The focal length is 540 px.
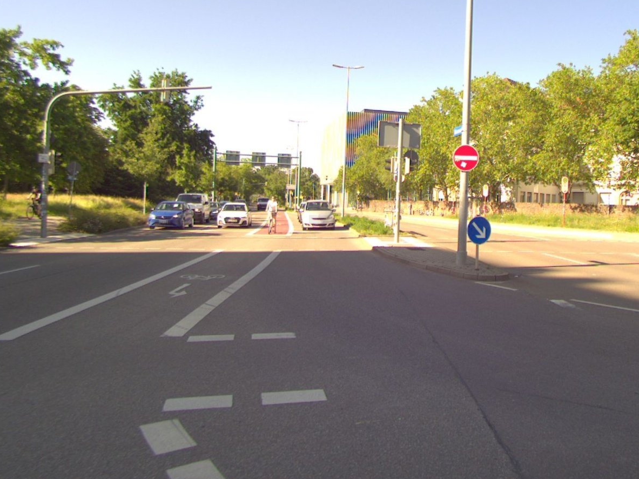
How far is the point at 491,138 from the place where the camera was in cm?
6196

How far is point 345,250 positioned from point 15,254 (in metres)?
9.13

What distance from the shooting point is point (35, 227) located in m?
23.9

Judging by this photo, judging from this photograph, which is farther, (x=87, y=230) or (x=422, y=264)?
(x=87, y=230)

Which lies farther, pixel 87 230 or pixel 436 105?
pixel 436 105

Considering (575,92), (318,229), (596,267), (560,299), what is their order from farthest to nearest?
(575,92) → (318,229) → (596,267) → (560,299)

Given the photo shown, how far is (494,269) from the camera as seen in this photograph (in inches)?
430

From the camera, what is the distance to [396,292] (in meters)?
8.85

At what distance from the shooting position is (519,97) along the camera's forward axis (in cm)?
5680

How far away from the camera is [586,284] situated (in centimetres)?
969

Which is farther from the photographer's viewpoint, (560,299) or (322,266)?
(322,266)

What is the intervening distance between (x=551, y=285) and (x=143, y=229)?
21481 millimetres

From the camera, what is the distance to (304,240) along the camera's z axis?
808 inches

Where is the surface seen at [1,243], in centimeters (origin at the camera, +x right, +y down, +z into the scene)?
(-966, 10, 1696)

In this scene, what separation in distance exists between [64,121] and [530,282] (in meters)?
31.9

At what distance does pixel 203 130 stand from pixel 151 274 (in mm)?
67839

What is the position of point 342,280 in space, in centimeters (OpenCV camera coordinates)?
(45, 76, 1052)

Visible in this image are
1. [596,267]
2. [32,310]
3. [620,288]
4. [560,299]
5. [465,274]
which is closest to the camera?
[32,310]

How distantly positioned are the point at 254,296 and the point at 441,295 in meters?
3.00

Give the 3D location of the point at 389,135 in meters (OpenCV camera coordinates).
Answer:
(2.67, -3.82, 20.15)

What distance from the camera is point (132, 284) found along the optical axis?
32.3 ft

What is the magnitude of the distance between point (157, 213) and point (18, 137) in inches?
570

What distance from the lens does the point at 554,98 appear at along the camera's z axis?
57.3 m
